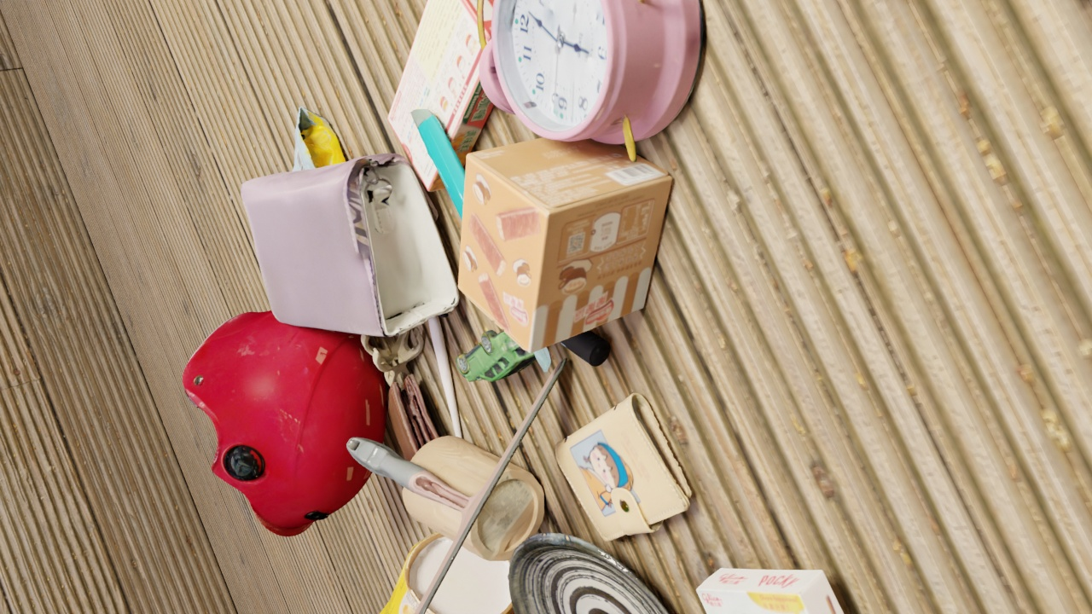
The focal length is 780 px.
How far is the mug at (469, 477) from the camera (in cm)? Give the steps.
Edge pixels: (411, 459), (541, 524)
Physical span ≈ 12.8 cm
Apparent span = √((541 - 411)² + (524 - 459)²) = 145 px
Distance = focal length · physical span / apparent span = 780 · 12.8 / 145 = 68.9 cm
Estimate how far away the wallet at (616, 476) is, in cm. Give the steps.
Edge pixels: (594, 419), (659, 528)
Physical span ≈ 8.9 cm
Apparent span = √((659 - 594)² + (528 - 419)²) = 127 px
Distance = focal length · physical span / apparent span = 780 · 8.9 / 127 = 54.7 cm
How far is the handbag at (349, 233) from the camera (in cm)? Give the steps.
Edge pixels: (261, 275), (439, 232)
Physical span ≈ 16.2 cm
Apparent span = √((439 - 261)² + (275 - 232)²) = 183 px
Distance = focal length · physical span / apparent span = 780 · 16.2 / 183 = 69.0 cm
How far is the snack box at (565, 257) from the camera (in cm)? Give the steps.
Edge pixels: (459, 241), (660, 241)
Physical span ≈ 11.9 cm
Apparent span = 660 - 459 = 201 px
Distance = focal length · physical span / apparent span = 780 · 11.9 / 201 = 46.2 cm
